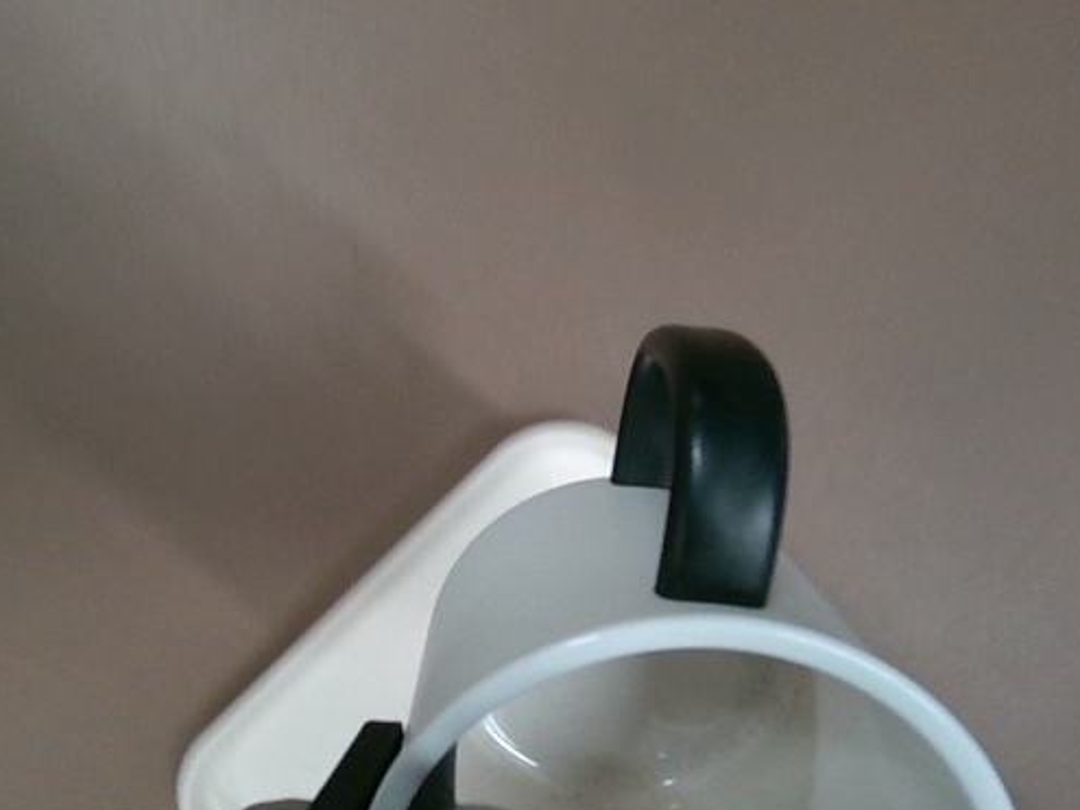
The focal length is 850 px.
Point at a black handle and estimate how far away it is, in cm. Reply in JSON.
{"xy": [703, 429], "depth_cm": 11.1}
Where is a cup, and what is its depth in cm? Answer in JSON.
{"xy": [694, 712], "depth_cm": 18.8}
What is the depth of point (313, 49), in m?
0.294
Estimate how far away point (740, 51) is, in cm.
29.6
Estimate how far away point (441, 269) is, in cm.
30.4
